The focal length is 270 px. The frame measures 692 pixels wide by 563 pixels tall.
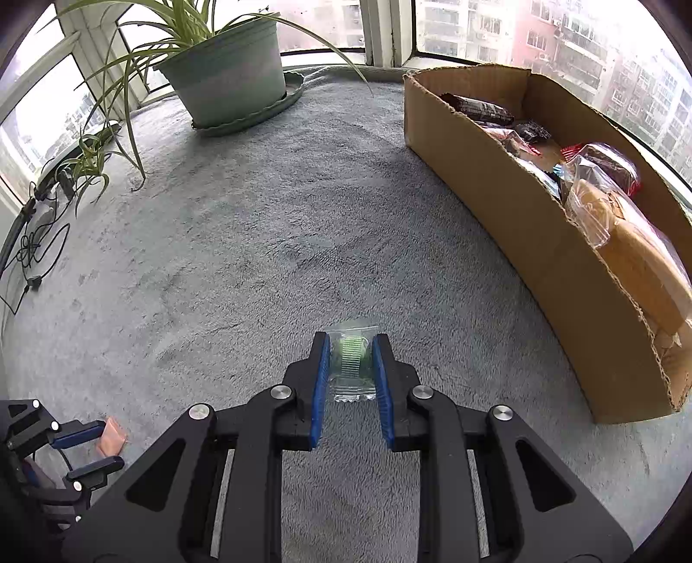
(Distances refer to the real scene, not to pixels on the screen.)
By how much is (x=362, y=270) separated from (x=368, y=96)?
0.218 metres

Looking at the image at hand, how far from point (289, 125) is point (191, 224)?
13.6 centimetres

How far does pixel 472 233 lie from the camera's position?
150mm

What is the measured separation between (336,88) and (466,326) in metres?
0.298

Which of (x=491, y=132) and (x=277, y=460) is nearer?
(x=277, y=460)

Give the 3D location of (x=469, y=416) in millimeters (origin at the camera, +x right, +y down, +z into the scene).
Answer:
(39, 46, 70)

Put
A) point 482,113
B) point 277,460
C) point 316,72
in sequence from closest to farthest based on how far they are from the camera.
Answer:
point 277,460 < point 482,113 < point 316,72

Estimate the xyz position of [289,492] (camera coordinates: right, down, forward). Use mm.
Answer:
(-28, 106, 95)

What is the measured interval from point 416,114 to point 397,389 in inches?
6.39

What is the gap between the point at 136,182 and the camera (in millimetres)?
242

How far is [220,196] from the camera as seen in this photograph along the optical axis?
0.638ft

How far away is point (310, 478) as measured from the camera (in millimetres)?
98

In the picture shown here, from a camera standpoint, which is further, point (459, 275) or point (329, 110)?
point (329, 110)

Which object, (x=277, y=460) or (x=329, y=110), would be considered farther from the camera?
(x=329, y=110)

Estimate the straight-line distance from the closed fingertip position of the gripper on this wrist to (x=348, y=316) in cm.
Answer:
1.6

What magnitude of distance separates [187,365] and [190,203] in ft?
0.457

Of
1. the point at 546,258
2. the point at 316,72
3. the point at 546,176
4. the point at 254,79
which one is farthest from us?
the point at 316,72

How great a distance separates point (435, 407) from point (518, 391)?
2.79 inches

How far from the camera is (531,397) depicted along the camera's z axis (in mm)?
101

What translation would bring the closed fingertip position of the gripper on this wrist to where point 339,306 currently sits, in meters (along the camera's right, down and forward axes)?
(-0.005, -0.019, 0.009)

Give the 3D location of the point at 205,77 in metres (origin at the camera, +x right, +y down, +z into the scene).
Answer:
(-0.138, -0.190, 0.178)

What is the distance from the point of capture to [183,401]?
0.121 metres

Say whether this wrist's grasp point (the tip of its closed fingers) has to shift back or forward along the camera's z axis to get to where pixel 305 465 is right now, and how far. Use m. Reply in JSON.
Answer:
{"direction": "back", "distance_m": 0.028}

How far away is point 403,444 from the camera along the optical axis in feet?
0.212

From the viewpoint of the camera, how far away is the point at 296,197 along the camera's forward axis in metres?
0.180

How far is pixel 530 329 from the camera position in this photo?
118mm

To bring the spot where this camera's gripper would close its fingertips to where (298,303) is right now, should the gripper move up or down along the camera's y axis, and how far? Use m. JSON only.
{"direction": "up", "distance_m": 0.020}
